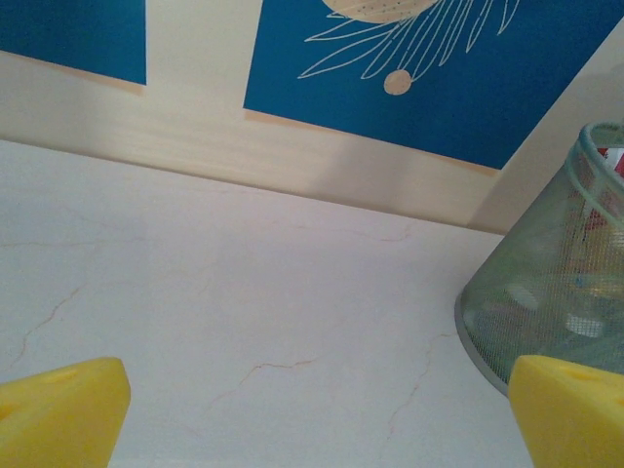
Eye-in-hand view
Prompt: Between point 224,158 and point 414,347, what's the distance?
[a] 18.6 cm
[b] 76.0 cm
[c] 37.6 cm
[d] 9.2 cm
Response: c

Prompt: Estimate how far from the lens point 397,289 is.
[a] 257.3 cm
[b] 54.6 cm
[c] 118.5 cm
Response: b

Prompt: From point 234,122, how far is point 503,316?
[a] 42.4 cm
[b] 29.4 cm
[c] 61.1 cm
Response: a

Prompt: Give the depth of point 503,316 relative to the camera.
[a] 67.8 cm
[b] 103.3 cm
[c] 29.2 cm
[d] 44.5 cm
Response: d

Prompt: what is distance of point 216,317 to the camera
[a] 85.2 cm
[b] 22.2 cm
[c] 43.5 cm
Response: c

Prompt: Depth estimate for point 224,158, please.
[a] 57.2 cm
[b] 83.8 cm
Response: a

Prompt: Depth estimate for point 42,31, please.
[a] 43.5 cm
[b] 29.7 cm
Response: a

